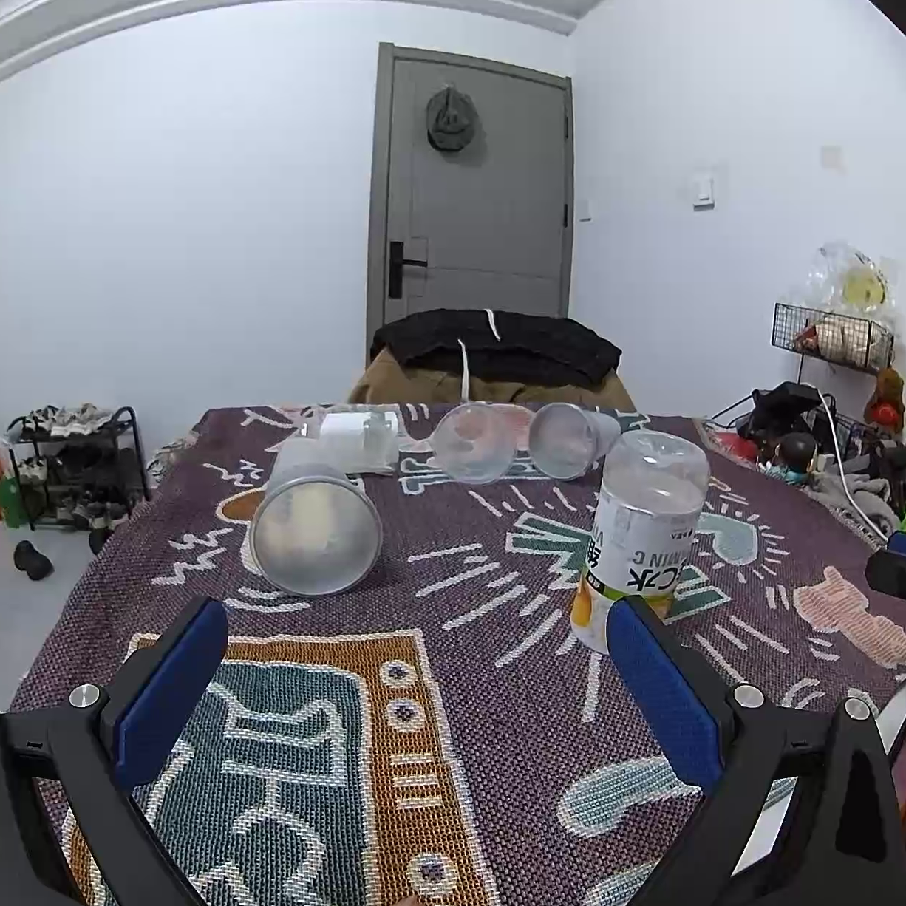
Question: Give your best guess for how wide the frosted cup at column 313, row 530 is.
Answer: About 3.3 in.

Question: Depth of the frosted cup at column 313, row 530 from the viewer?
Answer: About 11.5 in.

